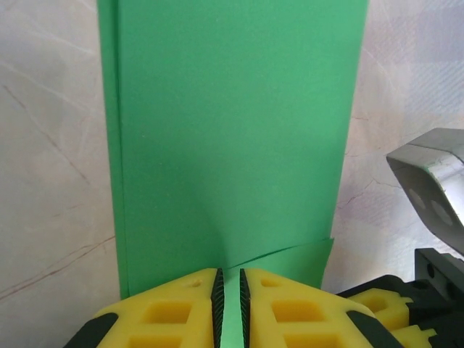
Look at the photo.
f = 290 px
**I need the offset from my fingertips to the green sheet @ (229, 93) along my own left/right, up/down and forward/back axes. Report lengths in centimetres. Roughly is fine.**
left by 0, up by 6, forward by 2

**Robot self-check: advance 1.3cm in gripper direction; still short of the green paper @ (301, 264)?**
Yes.

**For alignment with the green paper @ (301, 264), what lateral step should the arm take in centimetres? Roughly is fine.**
right by 3

